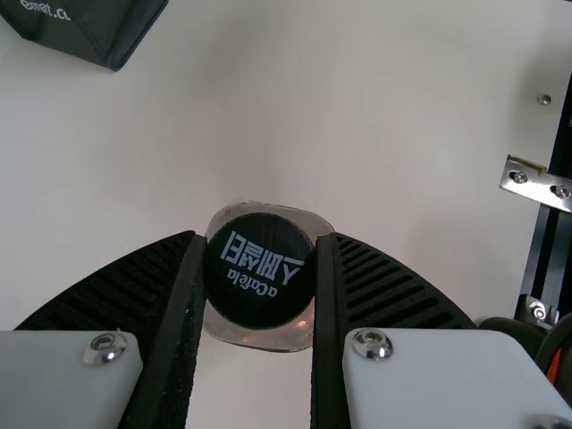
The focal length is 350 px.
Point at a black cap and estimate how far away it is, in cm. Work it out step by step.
Position in the image: (259, 267)
Edges: (259, 213), (259, 328)
Size in the image = 328 − 213 = 115 px
Real size ≈ 3.8 cm
Distance = focal length × real size ÷ size in the image = 350 × 3.8 ÷ 115 = 11.6 cm
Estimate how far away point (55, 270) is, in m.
0.323
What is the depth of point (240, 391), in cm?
28.8
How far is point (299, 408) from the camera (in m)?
0.283
